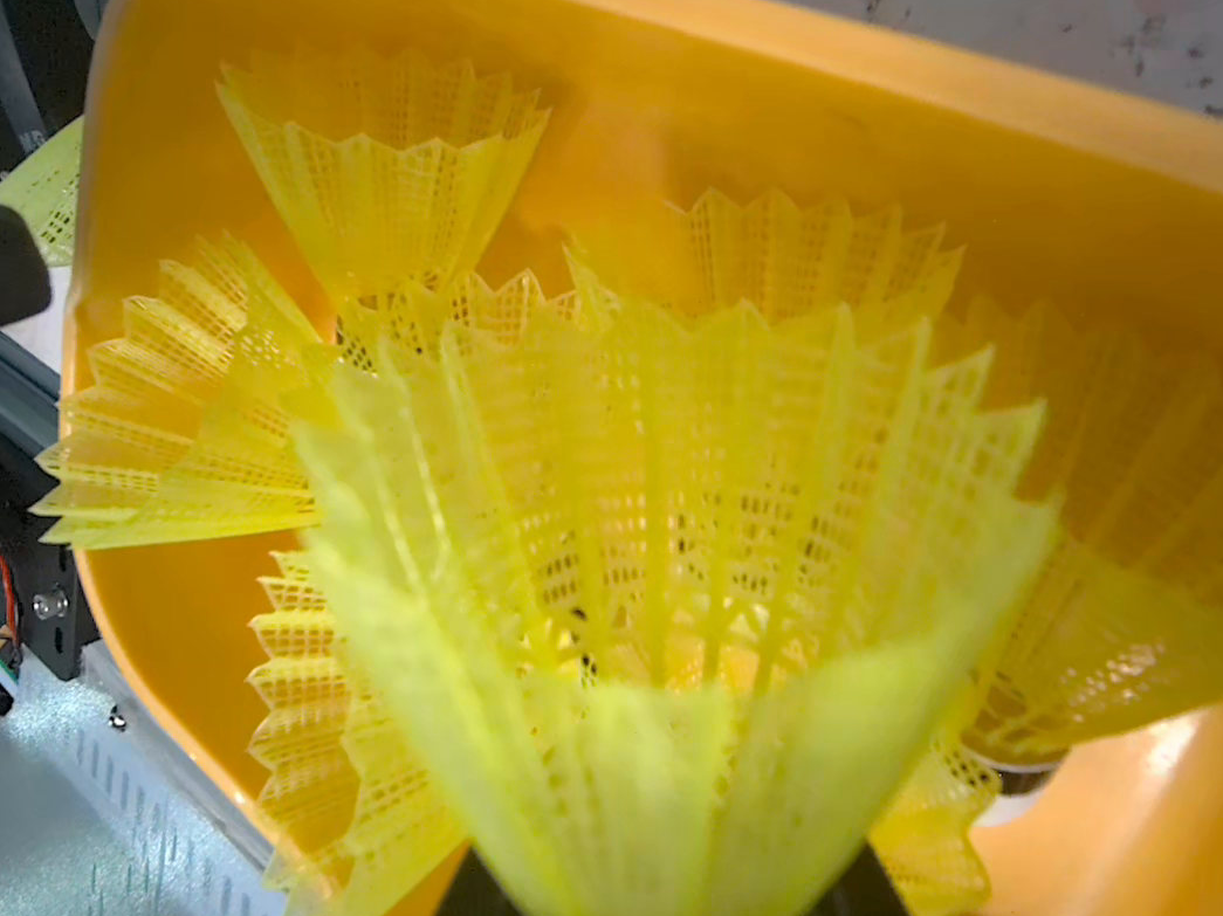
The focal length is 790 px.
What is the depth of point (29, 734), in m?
0.358
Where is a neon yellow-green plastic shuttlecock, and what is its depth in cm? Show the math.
Location: (391, 149)
Endpoints: (265, 187), (541, 133)
Size in pixels = √((541 - 265)² + (187 - 133)²) = 281 px
True size ≈ 5.5 cm
Distance = focal length · true size / size in pixels = 790 · 5.5 / 281 = 15.5 cm
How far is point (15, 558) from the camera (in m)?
0.325
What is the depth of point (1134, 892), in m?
0.139
